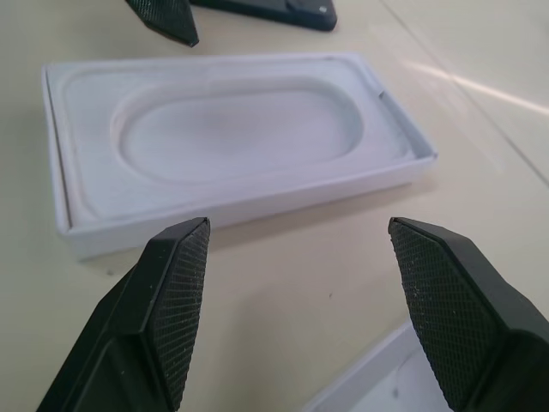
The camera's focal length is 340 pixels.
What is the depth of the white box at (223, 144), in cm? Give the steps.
Actual size: about 18.1 cm
Endpoints: (51, 163), (414, 125)
Size in the image = sqrt((414 - 51)^2 + (163 - 125)^2) = 365 px
Depth = focal length * actual size / size in the image = 340 * 18.1 / 365 = 16.9 cm
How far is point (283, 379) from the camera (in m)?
0.12
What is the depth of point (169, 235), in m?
0.08
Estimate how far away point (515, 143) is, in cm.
24.9
